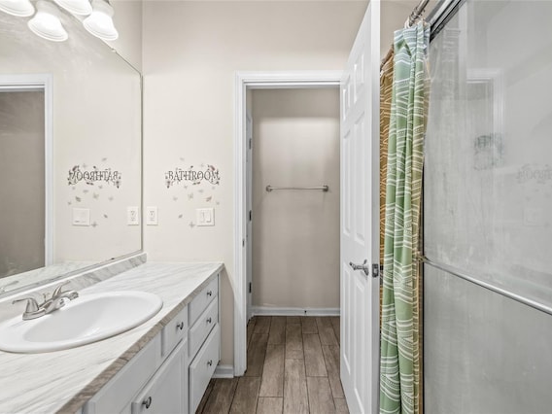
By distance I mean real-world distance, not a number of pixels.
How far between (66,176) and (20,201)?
0.84 feet

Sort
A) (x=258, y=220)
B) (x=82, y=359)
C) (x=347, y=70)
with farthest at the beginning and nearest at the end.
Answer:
(x=258, y=220) → (x=347, y=70) → (x=82, y=359)

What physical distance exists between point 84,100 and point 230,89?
2.87 feet

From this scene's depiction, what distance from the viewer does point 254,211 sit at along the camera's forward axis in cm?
311

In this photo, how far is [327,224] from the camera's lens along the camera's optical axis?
3051 millimetres

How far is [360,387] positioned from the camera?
1374mm

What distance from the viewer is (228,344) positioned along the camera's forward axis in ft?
6.59

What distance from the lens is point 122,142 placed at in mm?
1818

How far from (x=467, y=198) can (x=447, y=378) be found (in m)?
0.75

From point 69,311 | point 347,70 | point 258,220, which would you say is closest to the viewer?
point 69,311

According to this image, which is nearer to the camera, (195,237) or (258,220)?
(195,237)

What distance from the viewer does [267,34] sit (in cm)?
198

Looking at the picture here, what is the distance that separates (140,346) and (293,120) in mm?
2647

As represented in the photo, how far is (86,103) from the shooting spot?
1.51 metres

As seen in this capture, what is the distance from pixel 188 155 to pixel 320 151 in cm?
154

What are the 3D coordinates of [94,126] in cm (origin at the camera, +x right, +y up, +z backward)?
(-99, 44, -158)

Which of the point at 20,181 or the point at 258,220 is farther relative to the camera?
the point at 258,220

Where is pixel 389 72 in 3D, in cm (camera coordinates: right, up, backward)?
(58, 68, -141)

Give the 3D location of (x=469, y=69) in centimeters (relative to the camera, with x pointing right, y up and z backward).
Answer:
(71, 51, -101)

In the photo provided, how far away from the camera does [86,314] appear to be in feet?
3.93

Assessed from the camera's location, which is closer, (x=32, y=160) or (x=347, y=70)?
(x=32, y=160)

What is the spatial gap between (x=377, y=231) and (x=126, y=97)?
5.70 feet

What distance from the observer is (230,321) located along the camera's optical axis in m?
2.00
